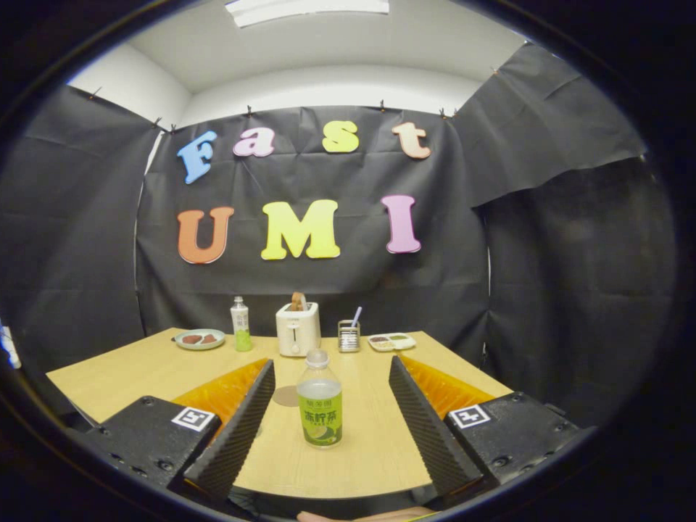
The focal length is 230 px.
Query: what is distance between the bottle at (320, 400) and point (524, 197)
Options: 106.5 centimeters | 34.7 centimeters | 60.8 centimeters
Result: 106.5 centimeters
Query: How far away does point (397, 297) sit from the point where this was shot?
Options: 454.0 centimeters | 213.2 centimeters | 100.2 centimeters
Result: 100.2 centimeters
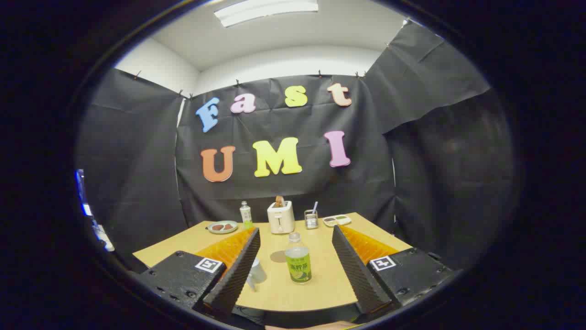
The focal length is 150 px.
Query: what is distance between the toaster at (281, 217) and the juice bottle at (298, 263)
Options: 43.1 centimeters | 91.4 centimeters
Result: 43.1 centimeters
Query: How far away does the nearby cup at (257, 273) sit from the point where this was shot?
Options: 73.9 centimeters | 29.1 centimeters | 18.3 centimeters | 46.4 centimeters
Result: 29.1 centimeters
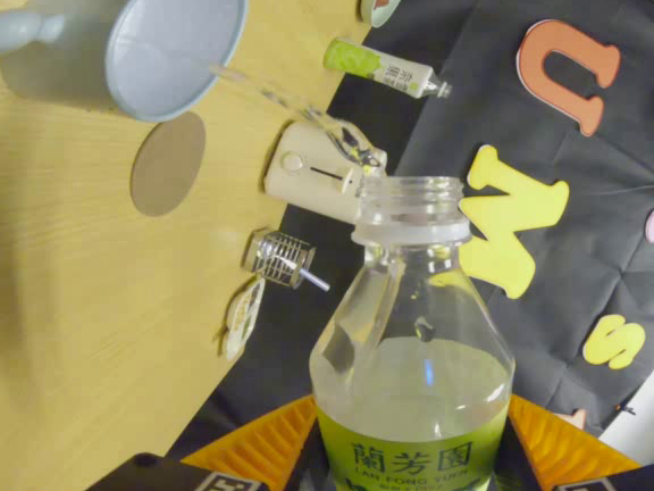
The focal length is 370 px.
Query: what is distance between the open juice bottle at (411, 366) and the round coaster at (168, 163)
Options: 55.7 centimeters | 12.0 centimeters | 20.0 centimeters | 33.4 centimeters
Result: 33.4 centimeters
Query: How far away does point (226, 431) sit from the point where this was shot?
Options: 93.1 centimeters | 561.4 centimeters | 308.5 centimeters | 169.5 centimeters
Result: 93.1 centimeters
